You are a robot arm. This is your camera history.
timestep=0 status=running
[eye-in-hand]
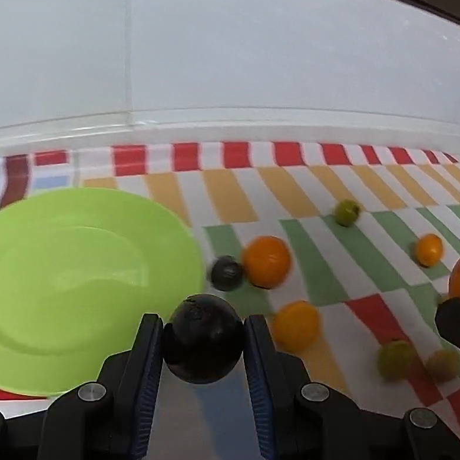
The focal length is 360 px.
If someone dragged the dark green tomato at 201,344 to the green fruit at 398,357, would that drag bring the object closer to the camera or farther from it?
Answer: Farther.
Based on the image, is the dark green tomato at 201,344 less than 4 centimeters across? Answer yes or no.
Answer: Yes.
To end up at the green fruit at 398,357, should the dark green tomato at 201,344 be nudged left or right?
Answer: Right.
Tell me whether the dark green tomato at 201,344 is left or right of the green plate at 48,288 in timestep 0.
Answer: Right.
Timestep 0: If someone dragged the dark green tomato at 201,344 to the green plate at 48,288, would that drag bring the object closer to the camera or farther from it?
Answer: Farther.
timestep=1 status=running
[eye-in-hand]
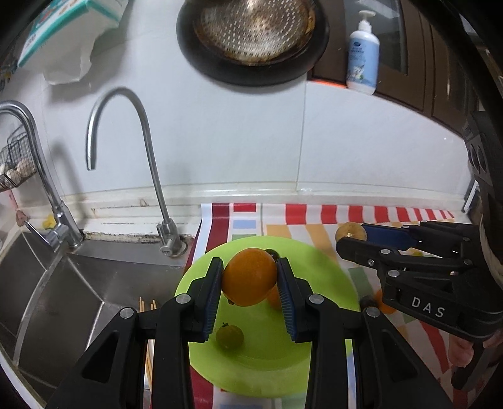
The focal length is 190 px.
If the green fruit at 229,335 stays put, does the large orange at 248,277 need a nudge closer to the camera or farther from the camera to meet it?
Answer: Farther.
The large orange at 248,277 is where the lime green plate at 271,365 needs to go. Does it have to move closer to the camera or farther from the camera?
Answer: Closer.
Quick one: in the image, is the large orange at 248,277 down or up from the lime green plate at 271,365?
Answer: Up.
